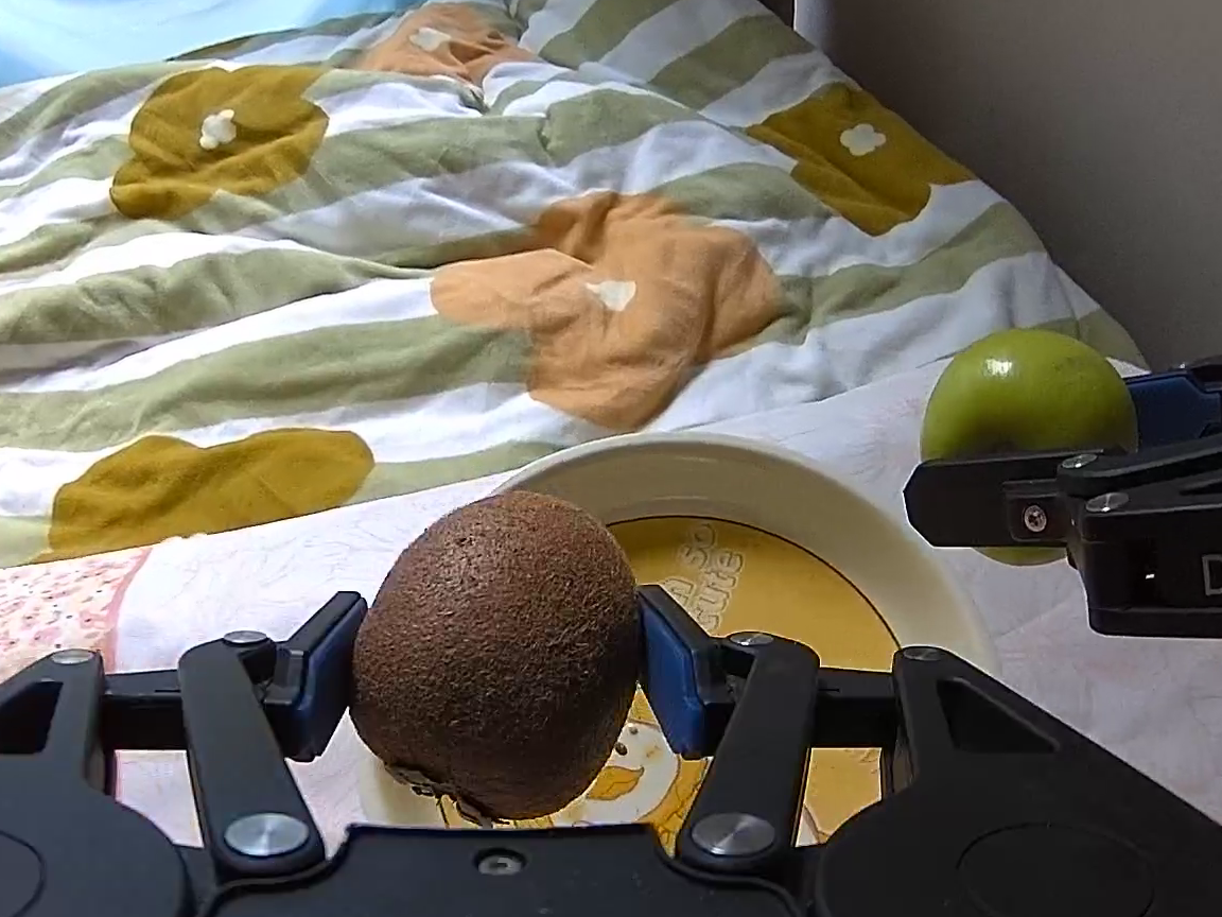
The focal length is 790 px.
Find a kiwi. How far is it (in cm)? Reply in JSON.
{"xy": [498, 652], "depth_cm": 12.2}
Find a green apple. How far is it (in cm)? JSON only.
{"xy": [1028, 387], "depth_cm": 13.8}
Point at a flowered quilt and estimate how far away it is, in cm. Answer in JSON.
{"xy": [486, 229], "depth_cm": 70.0}
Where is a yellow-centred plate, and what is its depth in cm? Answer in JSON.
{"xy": [745, 532], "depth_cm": 28.1}
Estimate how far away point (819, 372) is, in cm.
58.8
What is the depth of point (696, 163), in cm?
71.6
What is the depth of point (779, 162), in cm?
74.3
